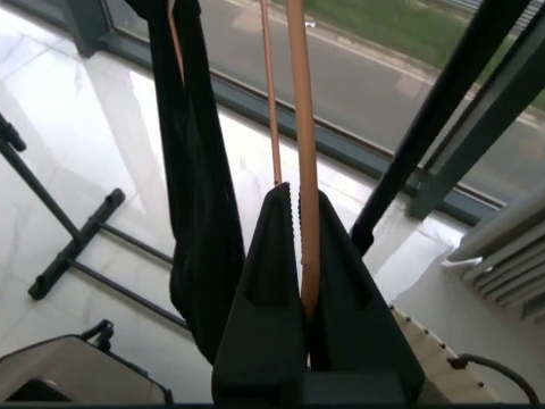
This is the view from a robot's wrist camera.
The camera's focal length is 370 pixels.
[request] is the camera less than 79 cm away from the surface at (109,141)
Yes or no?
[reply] no
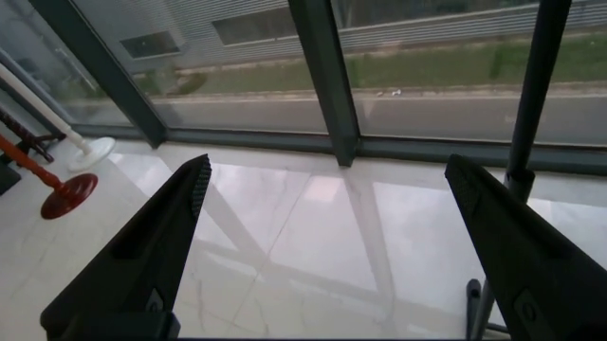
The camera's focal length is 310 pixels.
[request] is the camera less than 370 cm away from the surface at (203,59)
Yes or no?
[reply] yes
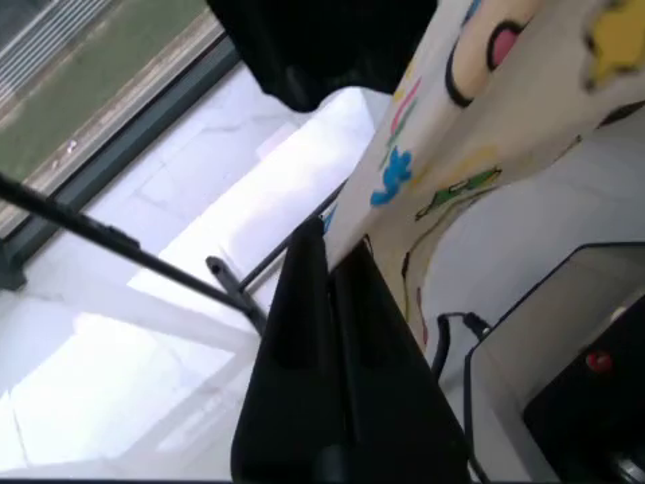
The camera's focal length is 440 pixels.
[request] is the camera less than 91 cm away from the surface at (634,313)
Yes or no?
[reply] yes
